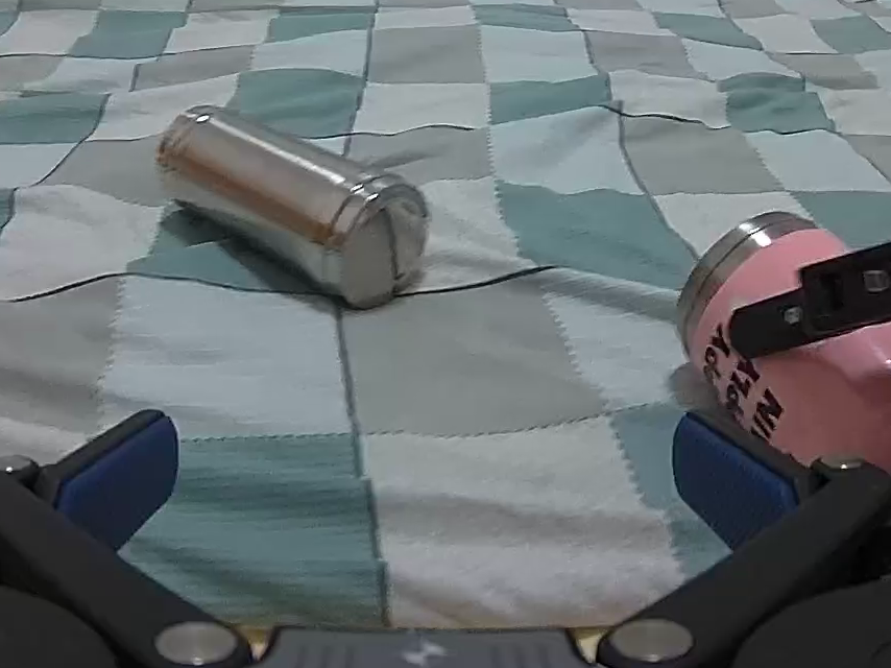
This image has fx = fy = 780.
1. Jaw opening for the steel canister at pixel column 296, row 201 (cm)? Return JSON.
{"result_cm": 5.7}
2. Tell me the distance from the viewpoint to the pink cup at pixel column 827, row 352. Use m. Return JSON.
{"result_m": 0.222}
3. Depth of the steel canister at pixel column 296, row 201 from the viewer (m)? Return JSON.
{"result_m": 0.363}
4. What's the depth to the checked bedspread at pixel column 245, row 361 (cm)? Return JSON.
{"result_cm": 32.4}
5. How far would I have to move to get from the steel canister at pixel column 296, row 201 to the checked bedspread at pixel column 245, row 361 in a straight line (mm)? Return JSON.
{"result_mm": 81}
